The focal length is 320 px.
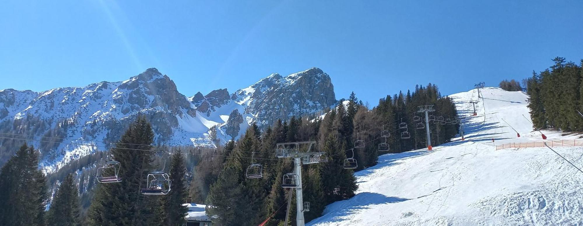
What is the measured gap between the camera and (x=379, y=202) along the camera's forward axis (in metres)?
27.9

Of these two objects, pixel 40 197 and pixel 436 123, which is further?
pixel 436 123

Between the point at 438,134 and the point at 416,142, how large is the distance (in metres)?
5.59

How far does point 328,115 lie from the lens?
2601 inches

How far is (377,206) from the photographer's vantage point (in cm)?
2688

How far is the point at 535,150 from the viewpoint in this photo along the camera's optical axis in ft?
88.0

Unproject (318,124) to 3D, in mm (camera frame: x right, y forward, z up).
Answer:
(5654, 67875, -2502)

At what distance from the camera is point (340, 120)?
188 ft

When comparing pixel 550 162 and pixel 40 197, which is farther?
pixel 40 197

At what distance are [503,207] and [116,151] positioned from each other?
24942 mm

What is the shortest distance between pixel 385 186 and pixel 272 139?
97.0 feet

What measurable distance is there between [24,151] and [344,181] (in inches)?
1262

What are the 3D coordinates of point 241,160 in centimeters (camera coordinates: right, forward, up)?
(-512, 3300, -485)

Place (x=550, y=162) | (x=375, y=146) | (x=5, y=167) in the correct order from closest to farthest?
(x=550, y=162) < (x=5, y=167) < (x=375, y=146)

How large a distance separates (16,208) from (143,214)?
48.9ft

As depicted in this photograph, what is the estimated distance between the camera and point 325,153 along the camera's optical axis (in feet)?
112

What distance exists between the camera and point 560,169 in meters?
20.7

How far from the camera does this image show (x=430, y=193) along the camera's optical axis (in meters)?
25.3

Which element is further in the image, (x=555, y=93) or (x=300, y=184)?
(x=555, y=93)

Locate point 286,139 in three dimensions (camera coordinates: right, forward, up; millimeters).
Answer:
(-851, 60312, -4914)

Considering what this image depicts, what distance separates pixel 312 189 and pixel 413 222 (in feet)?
43.6

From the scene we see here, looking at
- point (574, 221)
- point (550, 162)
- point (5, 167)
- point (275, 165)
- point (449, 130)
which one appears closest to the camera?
point (574, 221)

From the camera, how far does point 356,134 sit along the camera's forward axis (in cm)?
5388
